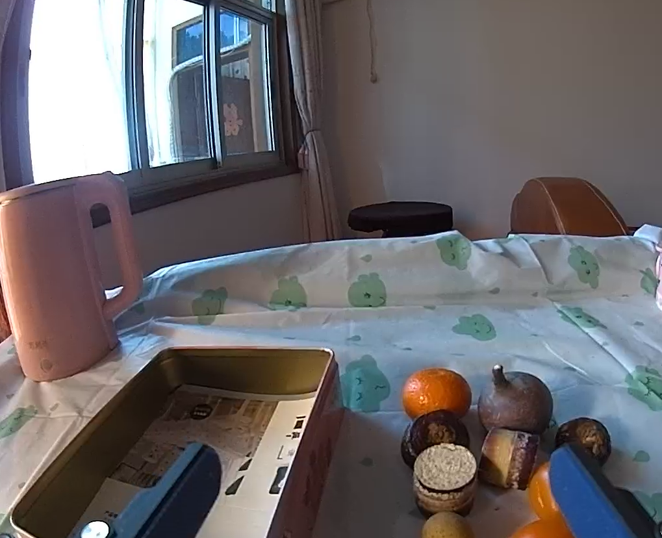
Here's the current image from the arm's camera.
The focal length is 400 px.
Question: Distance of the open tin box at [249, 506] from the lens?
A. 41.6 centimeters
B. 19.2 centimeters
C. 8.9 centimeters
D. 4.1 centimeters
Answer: B

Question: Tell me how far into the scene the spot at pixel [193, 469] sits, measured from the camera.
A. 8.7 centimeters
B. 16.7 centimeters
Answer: A

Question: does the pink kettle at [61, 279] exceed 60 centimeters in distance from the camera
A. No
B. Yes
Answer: A

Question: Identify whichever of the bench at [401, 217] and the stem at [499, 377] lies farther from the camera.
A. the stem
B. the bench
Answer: B

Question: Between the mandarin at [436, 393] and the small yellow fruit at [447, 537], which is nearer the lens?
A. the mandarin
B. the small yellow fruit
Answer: B

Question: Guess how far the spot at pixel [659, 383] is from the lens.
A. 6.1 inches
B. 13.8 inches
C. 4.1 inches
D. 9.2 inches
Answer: D

